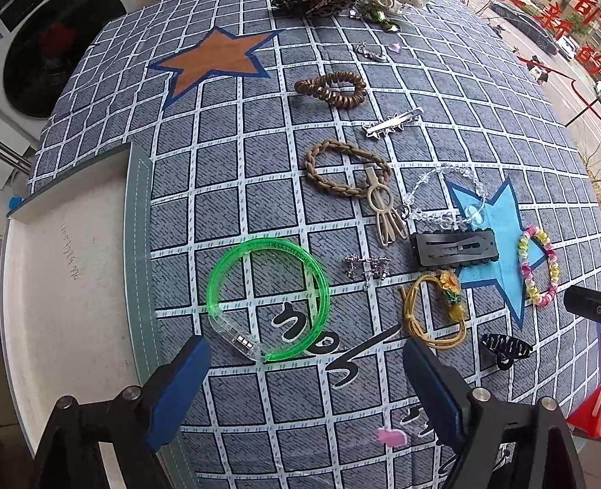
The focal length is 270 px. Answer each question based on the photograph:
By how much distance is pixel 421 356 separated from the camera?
84 mm

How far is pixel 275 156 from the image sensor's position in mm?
194

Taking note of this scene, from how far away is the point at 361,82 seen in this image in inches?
7.74

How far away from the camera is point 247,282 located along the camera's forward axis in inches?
6.72

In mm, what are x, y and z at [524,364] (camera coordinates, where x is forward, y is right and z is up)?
(150, 193, -98)

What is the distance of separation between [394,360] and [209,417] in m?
0.133

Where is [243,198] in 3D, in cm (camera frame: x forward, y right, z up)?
(18.5, -4.1, 3.3)

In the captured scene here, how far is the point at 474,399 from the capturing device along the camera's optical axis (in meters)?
0.058

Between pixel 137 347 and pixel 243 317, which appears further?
pixel 243 317

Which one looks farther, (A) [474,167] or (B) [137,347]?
(A) [474,167]

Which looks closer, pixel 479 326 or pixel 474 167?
pixel 479 326

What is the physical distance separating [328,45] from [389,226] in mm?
218

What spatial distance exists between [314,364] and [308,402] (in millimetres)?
27

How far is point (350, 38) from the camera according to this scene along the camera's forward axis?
0.240 m

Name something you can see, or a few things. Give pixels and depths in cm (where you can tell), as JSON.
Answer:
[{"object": "sunflower", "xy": [432, 316], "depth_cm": 16.4}, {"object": "clear crystal bracelet", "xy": [430, 184]}, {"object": "black snap clip", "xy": [453, 251], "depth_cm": 17.0}, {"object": "grey checked cloth", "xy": [260, 178], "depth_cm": 18.9}, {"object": "white open box", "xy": [66, 294]}, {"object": "green plastic bangle", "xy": [211, 292]}]

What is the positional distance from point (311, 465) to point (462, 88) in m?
0.385

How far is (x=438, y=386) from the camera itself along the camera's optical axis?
0.068 meters

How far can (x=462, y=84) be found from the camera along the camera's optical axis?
0.735 ft
